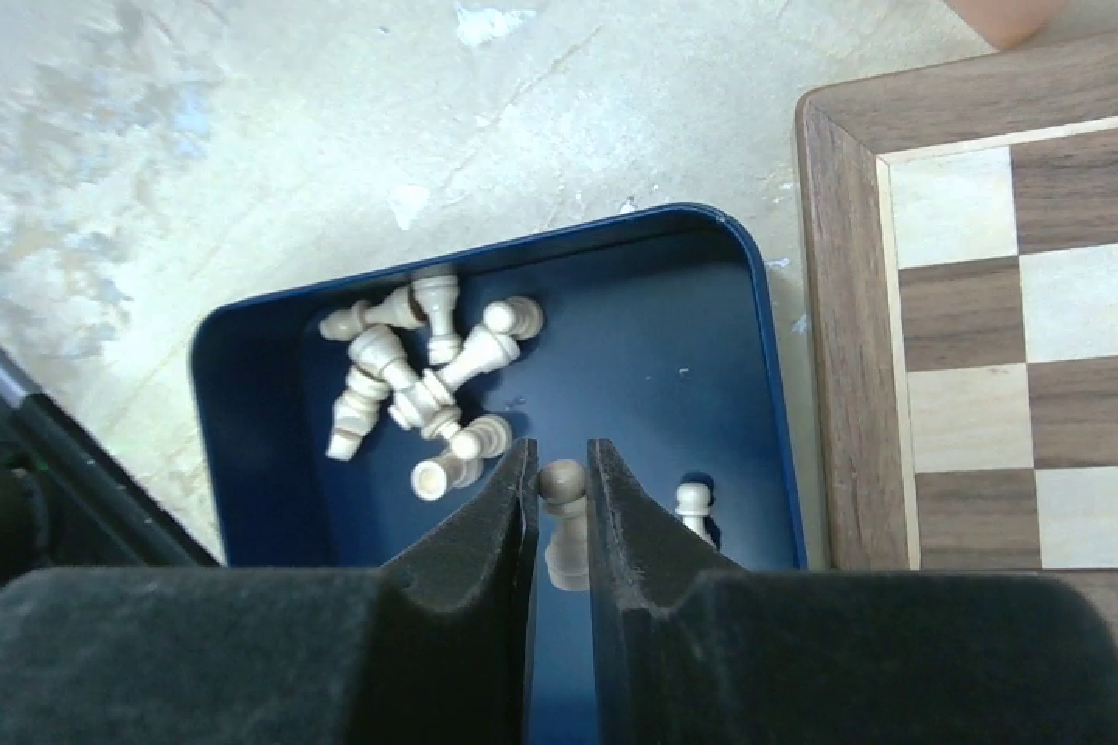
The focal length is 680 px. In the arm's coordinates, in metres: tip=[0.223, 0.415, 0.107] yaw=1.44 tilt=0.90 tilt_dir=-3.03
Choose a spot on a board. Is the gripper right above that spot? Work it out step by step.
Board: at (1011, 208)
Spot straight below the gripper: (640, 418)
Error right in the picture ~ 0.107 m
Error up in the picture ~ 0.061 m
Picture right, in the arm's axes = (cos(yaw), sin(yaw)) = (cos(1.44), sin(1.44)) = (0.130, 0.991)
Picture up, in the arm's axes = (-sin(yaw), cos(yaw)) = (-0.991, 0.130)
Move = error right * picture right + error up * picture up = 0.107 * (0.130, 0.991) + 0.061 * (-0.991, 0.130) = (-0.047, 0.114) m
New position = tip + move = (0.223, 0.415) + (-0.047, 0.114) = (0.176, 0.529) m
Length of the move = sqrt((-0.047)**2 + 0.114**2) = 0.123 m
Lined up (within 0.02 m)? 0.123 >= 0.02, so no
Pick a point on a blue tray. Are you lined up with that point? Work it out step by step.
Blue tray: at (646, 371)
Spot straight below the gripper: (640, 418)
Error right in the picture ~ 0.003 m
Error up in the picture ~ 0.017 m
Picture right, in the arm's axes = (cos(yaw), sin(yaw)) = (cos(1.44), sin(1.44)) = (0.130, 0.991)
Picture up, in the arm's axes = (-sin(yaw), cos(yaw)) = (-0.991, 0.130)
Move = error right * picture right + error up * picture up = 0.003 * (0.130, 0.991) + 0.017 * (-0.991, 0.130) = (-0.016, 0.005) m
New position = tip + move = (0.223, 0.415) + (-0.016, 0.005) = (0.207, 0.420) m
Length of the move = sqrt((-0.016)**2 + 0.005**2) = 0.017 m
Lined up (within 0.02 m)? 0.017 < 0.02, so yes
